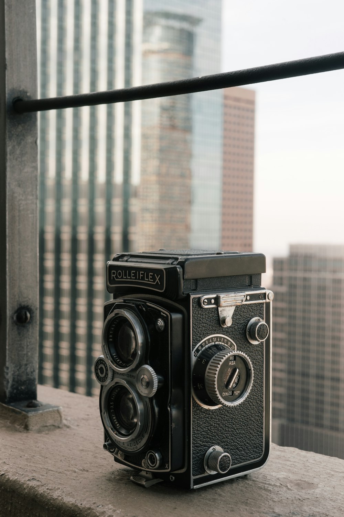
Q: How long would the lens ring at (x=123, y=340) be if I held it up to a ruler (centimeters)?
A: ~3.9 centimeters
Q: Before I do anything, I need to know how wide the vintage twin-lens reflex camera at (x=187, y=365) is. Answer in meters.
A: ~0.108 meters
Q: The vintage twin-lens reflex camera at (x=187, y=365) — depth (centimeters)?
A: ~54.6 centimeters
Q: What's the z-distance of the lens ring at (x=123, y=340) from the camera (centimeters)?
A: ~56.7 centimeters
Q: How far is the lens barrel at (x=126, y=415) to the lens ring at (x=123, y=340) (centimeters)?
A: ~4.8 centimeters
